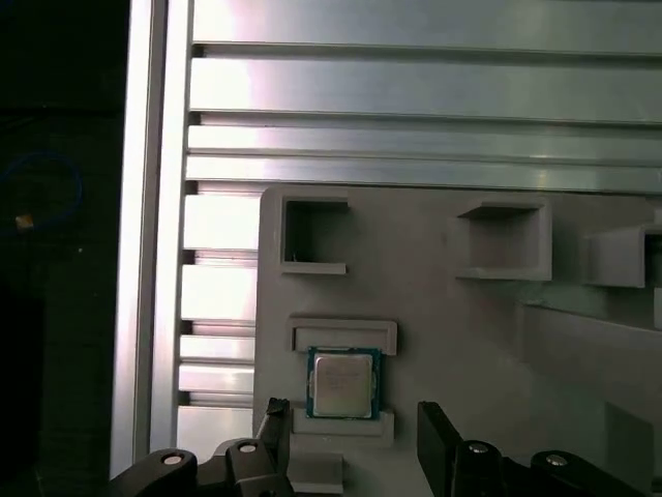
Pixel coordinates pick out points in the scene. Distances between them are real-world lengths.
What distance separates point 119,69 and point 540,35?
3.828 ft

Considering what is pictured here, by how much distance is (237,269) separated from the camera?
0.231 m

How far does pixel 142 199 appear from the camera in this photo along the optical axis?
233 millimetres

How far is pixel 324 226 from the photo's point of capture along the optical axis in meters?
0.225

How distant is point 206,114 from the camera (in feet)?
0.776

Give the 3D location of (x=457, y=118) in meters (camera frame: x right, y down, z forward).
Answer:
(0.072, -0.077, 0.232)

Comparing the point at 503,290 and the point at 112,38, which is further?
the point at 112,38

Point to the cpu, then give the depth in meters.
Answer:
[343,382], 0.208 meters

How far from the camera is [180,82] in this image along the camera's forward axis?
0.769ft

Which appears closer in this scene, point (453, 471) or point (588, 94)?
point (453, 471)

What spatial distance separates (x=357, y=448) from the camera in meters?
0.221

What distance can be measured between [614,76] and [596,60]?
1.4 centimetres

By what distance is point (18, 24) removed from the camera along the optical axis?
3.609 ft

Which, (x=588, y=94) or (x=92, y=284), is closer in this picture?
(x=588, y=94)

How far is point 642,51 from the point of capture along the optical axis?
0.761ft

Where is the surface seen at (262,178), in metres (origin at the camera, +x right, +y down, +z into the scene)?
(-0.039, -0.043, 0.233)

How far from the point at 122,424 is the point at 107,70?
1156 millimetres

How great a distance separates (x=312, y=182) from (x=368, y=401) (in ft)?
0.399
